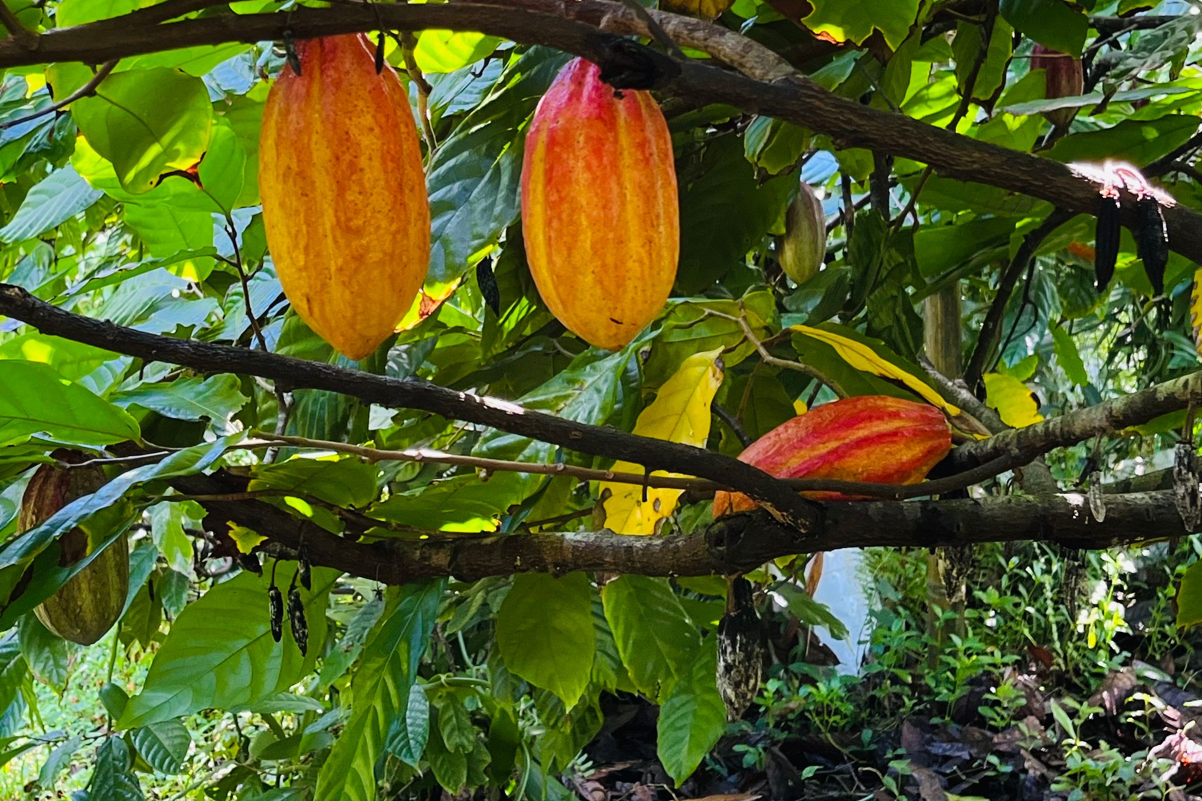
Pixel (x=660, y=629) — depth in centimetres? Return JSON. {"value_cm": 158}
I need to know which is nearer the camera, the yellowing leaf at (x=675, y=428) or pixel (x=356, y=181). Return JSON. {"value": "pixel (x=356, y=181)"}
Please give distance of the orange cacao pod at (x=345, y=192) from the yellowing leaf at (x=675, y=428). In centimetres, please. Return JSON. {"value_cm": 39}
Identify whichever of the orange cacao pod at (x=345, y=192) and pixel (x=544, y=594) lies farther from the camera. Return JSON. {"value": "pixel (x=544, y=594)"}
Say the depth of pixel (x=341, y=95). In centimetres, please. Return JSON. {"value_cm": 112}
